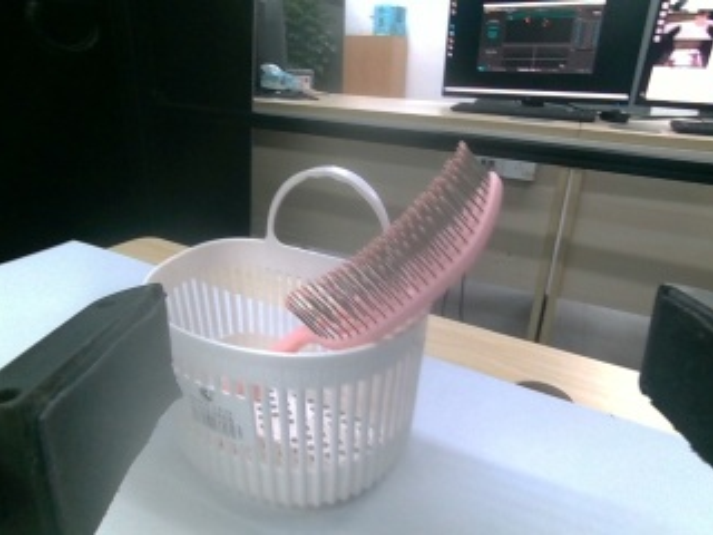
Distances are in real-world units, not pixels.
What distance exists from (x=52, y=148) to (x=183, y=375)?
4.754ft

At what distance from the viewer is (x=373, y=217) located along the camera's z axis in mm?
1600

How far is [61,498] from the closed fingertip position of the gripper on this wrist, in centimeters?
7.4

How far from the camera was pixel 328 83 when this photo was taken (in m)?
3.88

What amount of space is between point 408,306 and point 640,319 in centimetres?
147.0

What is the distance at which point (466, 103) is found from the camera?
5.362 feet

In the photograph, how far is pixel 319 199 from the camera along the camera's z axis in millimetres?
1680

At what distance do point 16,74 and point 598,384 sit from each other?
1.51 meters

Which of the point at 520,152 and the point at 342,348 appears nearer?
the point at 342,348

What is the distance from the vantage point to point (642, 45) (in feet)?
4.54

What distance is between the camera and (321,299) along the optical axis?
0.794 ft

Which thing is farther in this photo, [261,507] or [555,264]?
[555,264]

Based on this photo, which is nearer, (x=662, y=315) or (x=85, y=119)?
(x=662, y=315)

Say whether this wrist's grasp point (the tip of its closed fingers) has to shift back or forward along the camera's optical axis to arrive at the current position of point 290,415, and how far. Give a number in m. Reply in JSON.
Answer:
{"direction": "forward", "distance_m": 0.106}

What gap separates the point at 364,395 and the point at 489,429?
0.12 metres

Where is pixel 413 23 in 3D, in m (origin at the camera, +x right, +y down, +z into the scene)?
(0.439, -1.887, 3.718)

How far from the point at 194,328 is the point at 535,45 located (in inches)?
62.09

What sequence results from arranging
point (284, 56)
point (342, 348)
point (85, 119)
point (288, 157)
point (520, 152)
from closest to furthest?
point (342, 348) < point (520, 152) < point (85, 119) < point (288, 157) < point (284, 56)

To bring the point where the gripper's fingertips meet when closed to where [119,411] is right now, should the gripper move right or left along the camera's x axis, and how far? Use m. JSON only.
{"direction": "left", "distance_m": 0.044}

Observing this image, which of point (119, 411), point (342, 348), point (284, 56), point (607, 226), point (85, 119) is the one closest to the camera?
point (119, 411)

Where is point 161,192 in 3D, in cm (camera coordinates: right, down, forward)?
(-60.7, -23.3, 150.8)

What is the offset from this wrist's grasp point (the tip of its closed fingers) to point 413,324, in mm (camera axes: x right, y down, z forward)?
(17, 21, 120)

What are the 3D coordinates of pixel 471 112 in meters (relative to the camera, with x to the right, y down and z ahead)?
(0.362, -0.489, 1.521)

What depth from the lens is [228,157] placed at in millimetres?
1365

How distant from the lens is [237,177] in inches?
54.27

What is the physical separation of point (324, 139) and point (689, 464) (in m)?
1.44

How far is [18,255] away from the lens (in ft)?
4.50
